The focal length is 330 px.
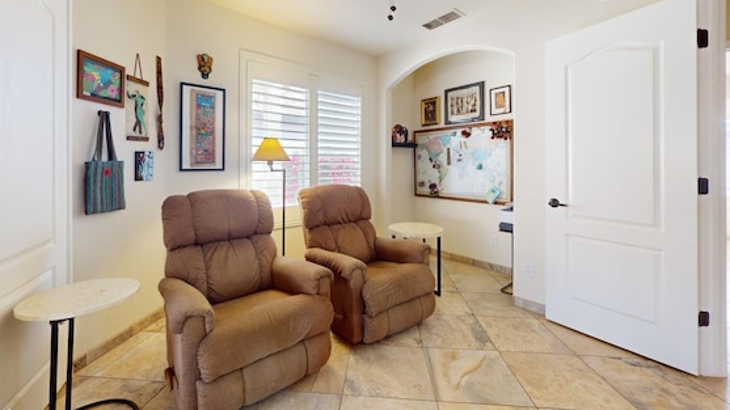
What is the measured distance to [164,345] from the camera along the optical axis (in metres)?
2.23

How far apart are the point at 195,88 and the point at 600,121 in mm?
3128

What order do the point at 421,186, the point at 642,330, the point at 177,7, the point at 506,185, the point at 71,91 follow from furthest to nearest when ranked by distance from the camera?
the point at 421,186 > the point at 506,185 > the point at 177,7 > the point at 642,330 > the point at 71,91

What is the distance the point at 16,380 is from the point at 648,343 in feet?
11.0

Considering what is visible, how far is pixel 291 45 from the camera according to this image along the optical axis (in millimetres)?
3397

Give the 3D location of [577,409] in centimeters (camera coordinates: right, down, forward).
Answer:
(106, 102, 169)

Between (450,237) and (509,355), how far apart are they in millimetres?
2329

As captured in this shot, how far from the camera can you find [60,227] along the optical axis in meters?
1.64

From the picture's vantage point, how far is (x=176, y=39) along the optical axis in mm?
2638

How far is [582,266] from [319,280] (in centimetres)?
191

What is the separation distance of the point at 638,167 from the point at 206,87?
10.8ft

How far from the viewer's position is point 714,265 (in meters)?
1.93

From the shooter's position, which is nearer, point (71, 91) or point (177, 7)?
point (71, 91)

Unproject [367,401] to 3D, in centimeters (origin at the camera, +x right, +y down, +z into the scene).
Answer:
(1, 102, 172)

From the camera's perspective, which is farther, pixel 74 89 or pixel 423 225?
pixel 423 225

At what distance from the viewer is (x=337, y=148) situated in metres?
3.87

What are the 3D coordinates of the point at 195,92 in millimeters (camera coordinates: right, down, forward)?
(-1461, -971, 2744)

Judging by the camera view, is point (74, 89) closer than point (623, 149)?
Yes

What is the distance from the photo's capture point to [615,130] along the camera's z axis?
2227mm

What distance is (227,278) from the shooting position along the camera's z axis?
198cm

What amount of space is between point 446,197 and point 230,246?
305 centimetres

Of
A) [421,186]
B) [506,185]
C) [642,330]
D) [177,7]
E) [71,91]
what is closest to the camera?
[71,91]

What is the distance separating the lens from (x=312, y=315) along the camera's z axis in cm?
180
